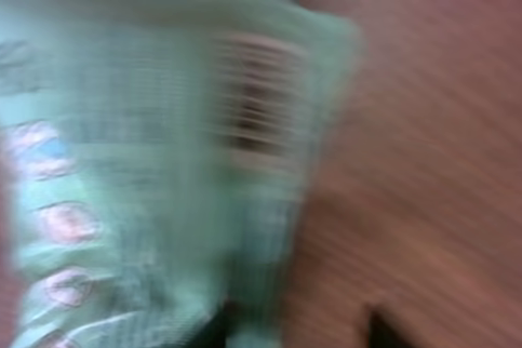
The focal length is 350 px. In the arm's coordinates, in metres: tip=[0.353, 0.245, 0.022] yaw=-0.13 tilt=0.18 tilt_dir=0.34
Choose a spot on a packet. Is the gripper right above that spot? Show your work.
Packet: pixel (148, 185)
Spot straight below the gripper: (284, 272)
Offset right in the picture: about -0.040 m
Offset up in the picture: about 0.032 m
Picture right, in the arm's axes = (cos(yaw), sin(yaw)) = (cos(-0.13), sin(-0.13)) = (0.992, -0.130)
Picture up, in the arm's axes = (-sin(yaw), cos(yaw)) = (0.130, 0.992)
Move = offset right * picture right + offset up * picture up = -0.040 * (0.992, -0.130) + 0.032 * (0.130, 0.992) = (-0.036, 0.037) m
New position = tip + move = (0.353, 0.245) + (-0.036, 0.037) = (0.317, 0.282) m
Length of the move = sqrt((-0.036)^2 + 0.037^2) = 0.052 m
Lined up (within 0.02 m)? 0.052 >= 0.02, so no
